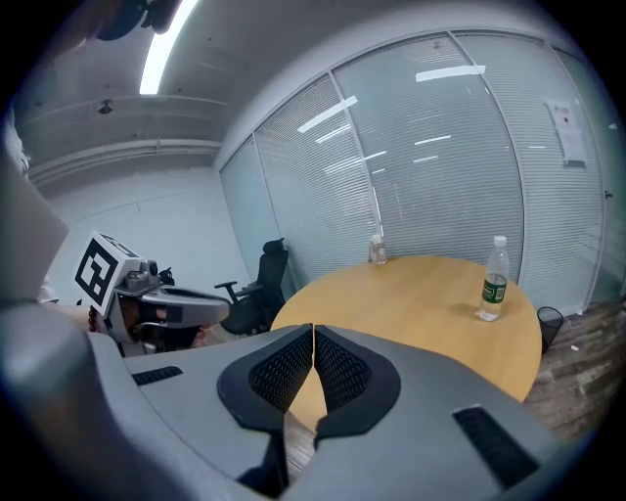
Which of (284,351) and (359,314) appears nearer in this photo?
(284,351)

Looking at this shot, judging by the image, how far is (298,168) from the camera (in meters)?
1.249

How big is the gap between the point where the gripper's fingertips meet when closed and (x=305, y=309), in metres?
0.518

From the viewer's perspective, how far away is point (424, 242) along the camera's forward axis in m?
0.865

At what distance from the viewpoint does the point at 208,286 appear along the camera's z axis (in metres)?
1.918

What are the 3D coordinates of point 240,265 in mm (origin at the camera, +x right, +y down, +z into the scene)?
(-1210, 227, 2270)

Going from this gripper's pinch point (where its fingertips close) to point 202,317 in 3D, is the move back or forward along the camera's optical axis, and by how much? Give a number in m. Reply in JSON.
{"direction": "forward", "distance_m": 0.034}

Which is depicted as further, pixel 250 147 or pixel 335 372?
pixel 250 147

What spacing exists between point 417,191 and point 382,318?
2.779 ft

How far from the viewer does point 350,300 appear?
1.864 feet

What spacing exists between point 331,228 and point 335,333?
1192 mm

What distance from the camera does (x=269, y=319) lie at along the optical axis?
1143 millimetres

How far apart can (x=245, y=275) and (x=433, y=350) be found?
8.234 feet

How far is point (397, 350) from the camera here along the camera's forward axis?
6.3cm

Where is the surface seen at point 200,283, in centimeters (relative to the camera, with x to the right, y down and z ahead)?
(-167.6, 46.2, 183.9)

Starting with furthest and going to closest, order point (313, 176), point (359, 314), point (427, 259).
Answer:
point (313, 176) → point (427, 259) → point (359, 314)

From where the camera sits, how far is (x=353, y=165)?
0.988 meters

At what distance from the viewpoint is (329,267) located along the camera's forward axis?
1374mm

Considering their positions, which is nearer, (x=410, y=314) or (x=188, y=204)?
(x=410, y=314)

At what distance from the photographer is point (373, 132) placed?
834mm

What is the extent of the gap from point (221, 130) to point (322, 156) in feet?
6.743

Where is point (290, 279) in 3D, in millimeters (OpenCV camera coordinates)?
(-290, 332, 1749)

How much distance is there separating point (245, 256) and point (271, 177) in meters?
1.318

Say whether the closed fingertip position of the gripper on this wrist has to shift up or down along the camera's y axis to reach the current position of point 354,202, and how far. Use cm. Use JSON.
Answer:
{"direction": "up", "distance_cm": 43.1}

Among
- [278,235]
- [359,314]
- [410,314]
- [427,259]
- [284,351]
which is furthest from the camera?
[278,235]

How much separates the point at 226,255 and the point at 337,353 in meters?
2.499

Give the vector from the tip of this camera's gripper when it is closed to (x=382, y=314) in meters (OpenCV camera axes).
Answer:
(0.229, 0.150, 0.326)
